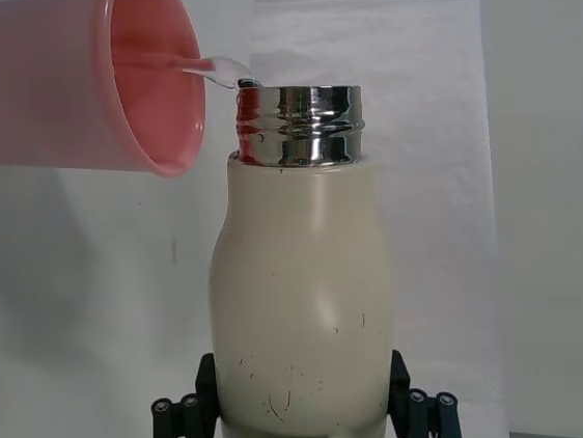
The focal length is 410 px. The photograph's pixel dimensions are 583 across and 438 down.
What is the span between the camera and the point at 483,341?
1.524 ft

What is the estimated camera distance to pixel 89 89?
111mm

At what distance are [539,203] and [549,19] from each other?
35.5cm

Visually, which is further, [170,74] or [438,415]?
[170,74]

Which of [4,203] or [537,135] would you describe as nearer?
[4,203]

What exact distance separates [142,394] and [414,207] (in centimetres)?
37.9

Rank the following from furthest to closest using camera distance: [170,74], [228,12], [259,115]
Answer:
[228,12] → [170,74] → [259,115]

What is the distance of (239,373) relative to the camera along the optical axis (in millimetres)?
133

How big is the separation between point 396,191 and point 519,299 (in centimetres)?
34.7

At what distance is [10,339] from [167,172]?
0.107 metres

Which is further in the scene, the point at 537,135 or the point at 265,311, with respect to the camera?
the point at 537,135

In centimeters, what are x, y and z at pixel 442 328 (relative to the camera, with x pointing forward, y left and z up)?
(47.5, -17.7, -12.8)

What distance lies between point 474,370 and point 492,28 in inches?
25.95

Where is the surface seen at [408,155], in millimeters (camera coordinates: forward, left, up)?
(532, -151, 82)

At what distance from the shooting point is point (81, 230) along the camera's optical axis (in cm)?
21.6

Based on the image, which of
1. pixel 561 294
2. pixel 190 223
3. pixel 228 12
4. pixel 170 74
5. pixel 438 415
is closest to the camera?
pixel 438 415

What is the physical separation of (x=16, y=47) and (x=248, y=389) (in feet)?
0.409

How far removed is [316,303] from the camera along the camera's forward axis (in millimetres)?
120

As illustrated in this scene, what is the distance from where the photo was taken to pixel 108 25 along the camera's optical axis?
10.9 cm

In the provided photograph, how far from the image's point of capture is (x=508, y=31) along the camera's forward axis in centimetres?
78.7

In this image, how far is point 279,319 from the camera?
0.398 ft

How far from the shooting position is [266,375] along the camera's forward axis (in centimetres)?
12.8

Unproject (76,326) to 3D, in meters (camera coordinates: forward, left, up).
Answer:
(0.208, 0.112, -0.056)
